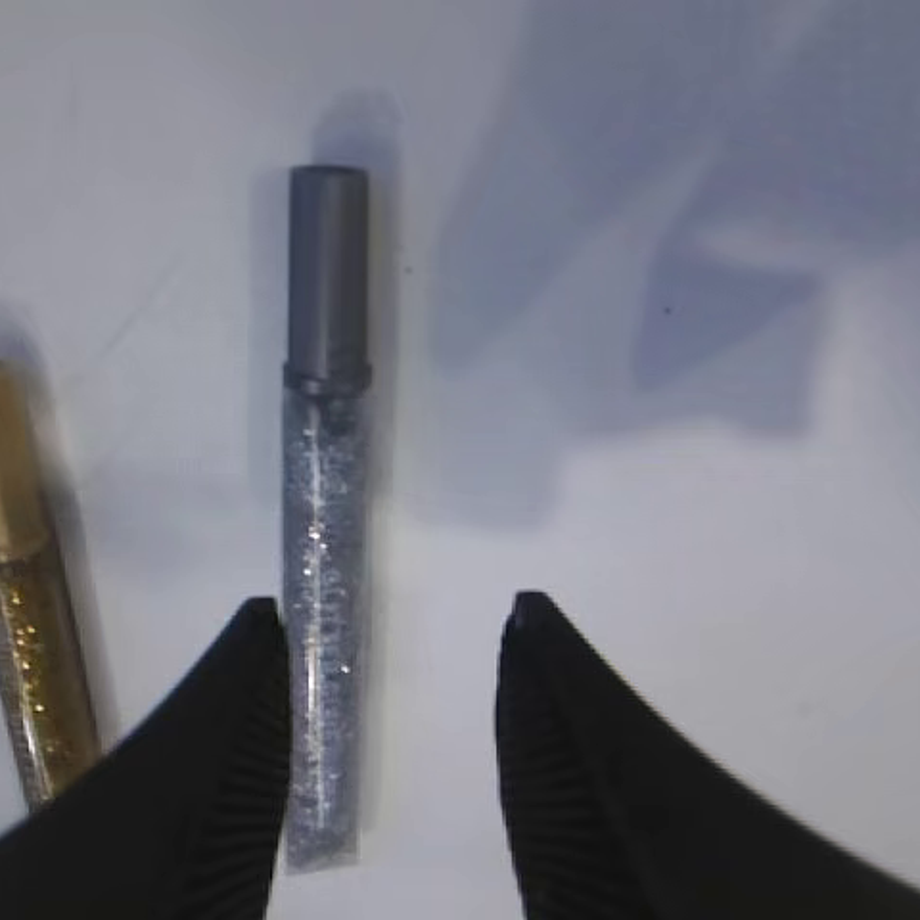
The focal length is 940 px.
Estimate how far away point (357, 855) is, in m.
0.19
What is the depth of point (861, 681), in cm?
16.1
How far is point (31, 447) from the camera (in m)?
0.16
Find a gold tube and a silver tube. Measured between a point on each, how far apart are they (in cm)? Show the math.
Gold tube: pixel (16, 597), depth ≈ 16.5 cm
Silver tube: pixel (321, 556), depth ≈ 15.8 cm
Offset across the image ≈ 5.4 cm
Depth offset = 16.5 - 15.8 = 0.7 cm
Total distance = sqrt(offset across the image^2 + depth offset^2) = sqrt(5.4^2 + 0.7^2) = 5.4 cm
